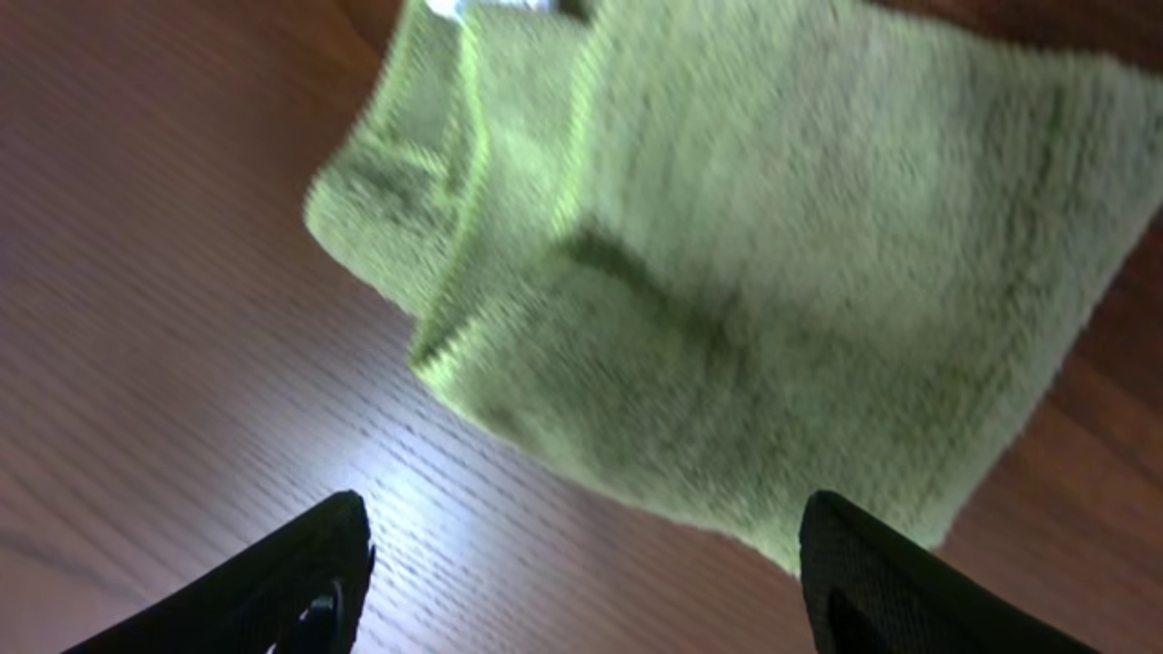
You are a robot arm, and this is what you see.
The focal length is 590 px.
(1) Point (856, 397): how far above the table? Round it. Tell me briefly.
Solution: Its height is 3 cm.
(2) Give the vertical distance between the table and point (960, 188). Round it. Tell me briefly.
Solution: Its height is 4 cm.
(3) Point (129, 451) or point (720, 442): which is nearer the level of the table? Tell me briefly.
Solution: Point (129, 451) is lower.
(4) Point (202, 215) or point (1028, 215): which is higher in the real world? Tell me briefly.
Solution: It's point (1028, 215).
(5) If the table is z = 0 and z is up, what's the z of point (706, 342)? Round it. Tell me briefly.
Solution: Its height is 3 cm.
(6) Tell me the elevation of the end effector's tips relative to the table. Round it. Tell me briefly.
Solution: I'd estimate 8 cm.
